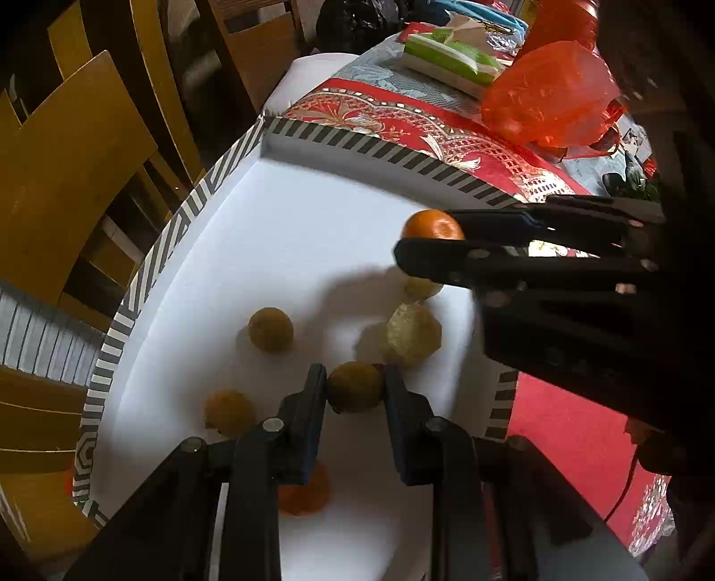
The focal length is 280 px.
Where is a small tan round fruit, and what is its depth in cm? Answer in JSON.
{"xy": [269, 325], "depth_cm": 14.0}
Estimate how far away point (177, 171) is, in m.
0.555
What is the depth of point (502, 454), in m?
0.064
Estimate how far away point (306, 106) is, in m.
0.247
